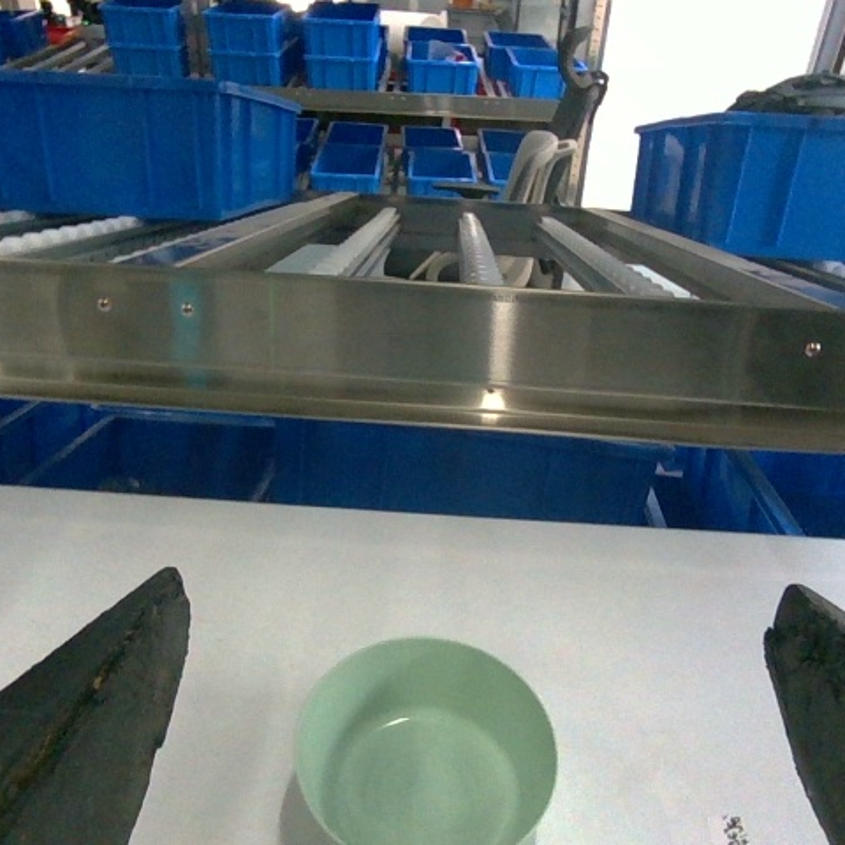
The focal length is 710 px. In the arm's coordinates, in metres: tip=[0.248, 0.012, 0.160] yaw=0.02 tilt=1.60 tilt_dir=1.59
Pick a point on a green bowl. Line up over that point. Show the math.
Green bowl: at (425, 745)
Where the gripper would land: below the picture
Offset right in the picture ≈ 0.000 m
Offset up in the picture ≈ 0.169 m
Picture right, in the arm's axes = (cos(yaw), sin(yaw)) = (cos(0.02), sin(0.02)) = (1.000, 0.020)
Picture up, in the arm's axes = (-sin(yaw), cos(yaw)) = (-0.020, 1.000)
Move = offset right × picture right + offset up × picture up = 0.000 × (1.000, 0.020) + 0.169 × (-0.020, 1.000) = (-0.003, 0.169) m
Target = tip + move = (0.248, 0.012) + (-0.003, 0.169) = (0.245, 0.181) m
Distance to move = √((-0.003)² + 0.169²) = 0.169 m
Already lined up (within 0.02 m)? 0.169 ≥ 0.02, so no
